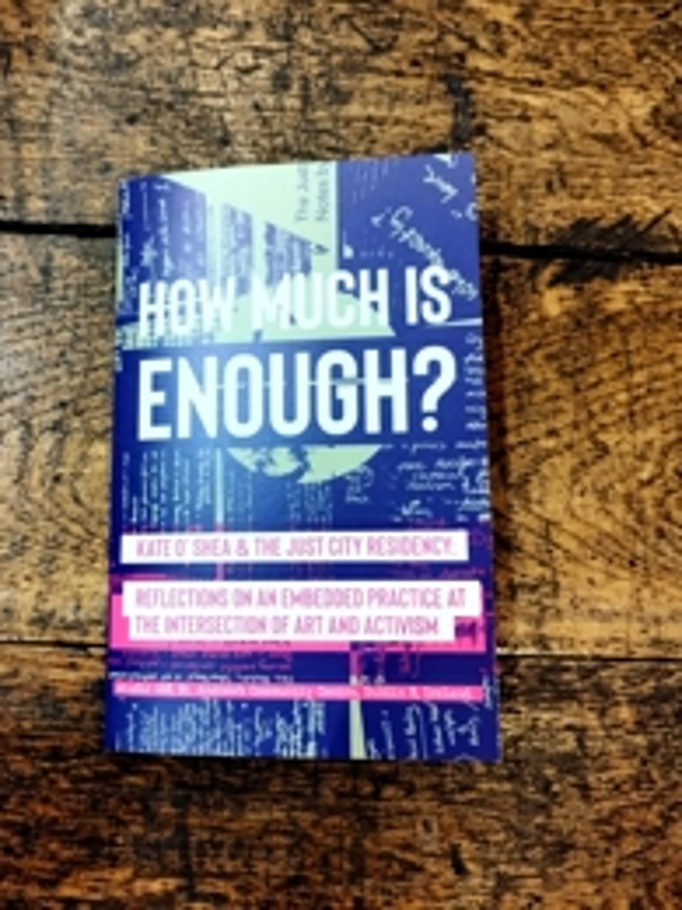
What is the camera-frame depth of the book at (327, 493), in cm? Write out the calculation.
Edge pixels: (312, 160), (309, 759)
True size across the view ≈ 20.6 cm
Size in pixels = √((312 - 309)² + (759 - 160)²) = 599 px
Focal length ≈ 850 px
Distance from the camera = focal length × true size / size in pixels = 850 × 20.6 / 599 = 29.2 cm
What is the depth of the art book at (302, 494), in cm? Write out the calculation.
Edge pixels: (302, 163), (302, 759)
True size across the view ≈ 20.5 cm
Size in pixels = 759 - 163 = 596 px
Distance from the camera = focal length × true size / size in pixels = 850 × 20.5 / 596 = 29.2 cm
